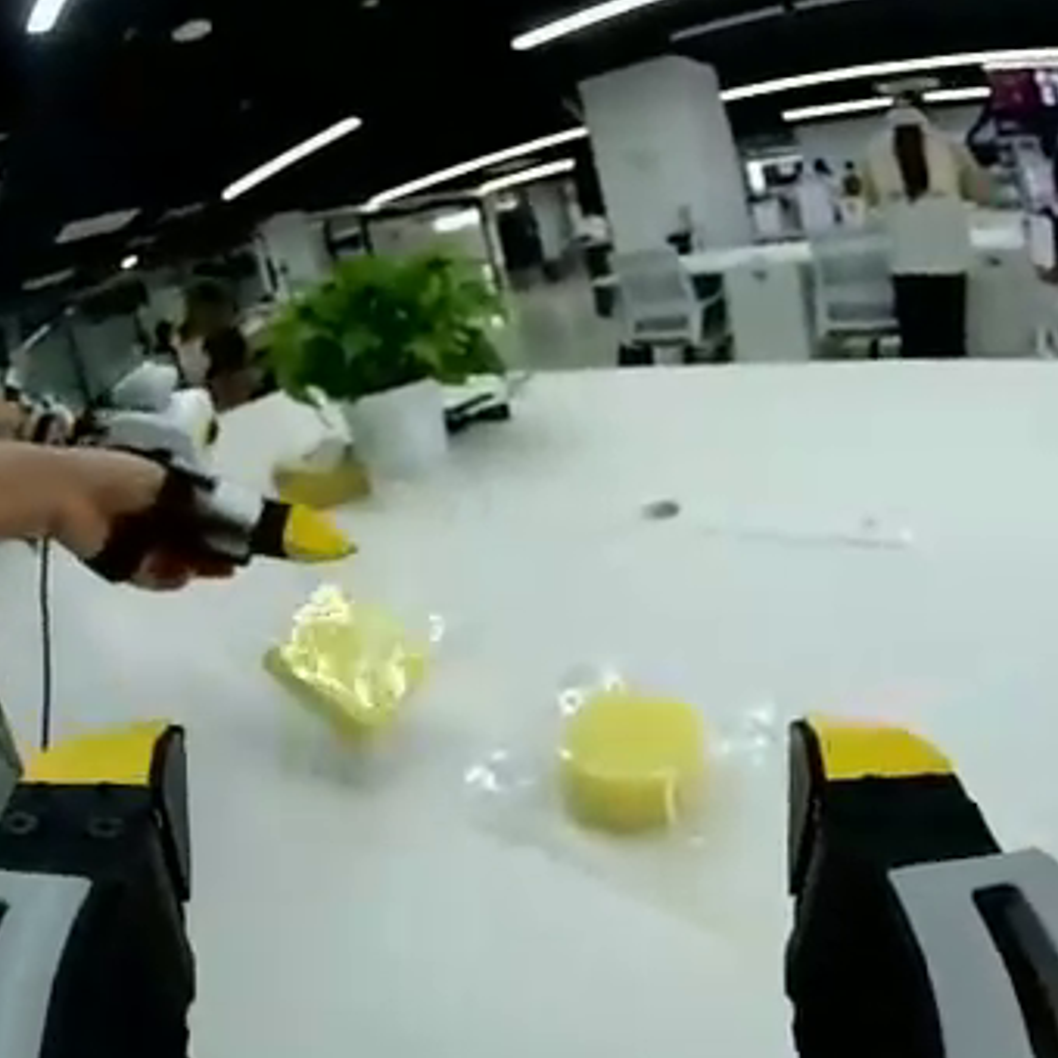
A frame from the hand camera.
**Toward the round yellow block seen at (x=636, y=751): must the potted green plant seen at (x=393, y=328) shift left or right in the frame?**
Right

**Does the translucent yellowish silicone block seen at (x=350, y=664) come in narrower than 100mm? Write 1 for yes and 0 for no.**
1

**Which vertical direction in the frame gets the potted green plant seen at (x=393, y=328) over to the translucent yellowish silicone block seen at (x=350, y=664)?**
Down

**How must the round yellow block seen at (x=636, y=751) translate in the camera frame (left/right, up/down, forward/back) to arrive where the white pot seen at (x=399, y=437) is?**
Left by 196mm, up by 165mm, forward by 615mm

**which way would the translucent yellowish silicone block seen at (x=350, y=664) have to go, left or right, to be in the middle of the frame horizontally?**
Right

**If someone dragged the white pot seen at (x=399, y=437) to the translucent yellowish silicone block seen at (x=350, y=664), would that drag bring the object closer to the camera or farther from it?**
Closer

